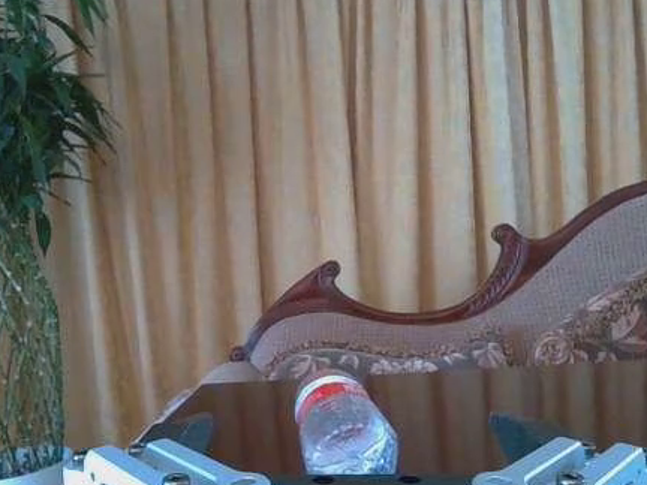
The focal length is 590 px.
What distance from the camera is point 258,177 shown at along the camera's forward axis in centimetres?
245.1

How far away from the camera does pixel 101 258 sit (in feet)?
8.126

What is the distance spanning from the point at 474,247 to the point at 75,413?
1819 millimetres

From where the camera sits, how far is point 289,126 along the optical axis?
244.5 centimetres

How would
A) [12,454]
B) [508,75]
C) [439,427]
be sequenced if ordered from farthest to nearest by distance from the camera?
[508,75], [12,454], [439,427]

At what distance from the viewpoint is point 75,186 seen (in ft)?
8.080

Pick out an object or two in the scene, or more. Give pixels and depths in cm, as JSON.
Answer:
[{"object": "bottle", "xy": [345, 424], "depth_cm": 39.3}]

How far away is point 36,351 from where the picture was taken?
186.6 centimetres

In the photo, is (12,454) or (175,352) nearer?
(12,454)

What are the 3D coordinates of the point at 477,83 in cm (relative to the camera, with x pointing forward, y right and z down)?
(238.2, 60.8, -62.8)

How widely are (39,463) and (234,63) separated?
165.1cm

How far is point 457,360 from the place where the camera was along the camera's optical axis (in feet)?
5.365

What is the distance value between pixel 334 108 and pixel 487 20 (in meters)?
0.683

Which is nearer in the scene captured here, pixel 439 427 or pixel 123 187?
pixel 439 427

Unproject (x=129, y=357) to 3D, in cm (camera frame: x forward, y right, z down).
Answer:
(246.9, -82.2, 48.7)

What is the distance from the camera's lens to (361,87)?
242.2cm

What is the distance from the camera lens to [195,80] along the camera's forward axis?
96.60 inches

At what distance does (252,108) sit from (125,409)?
137.5 centimetres
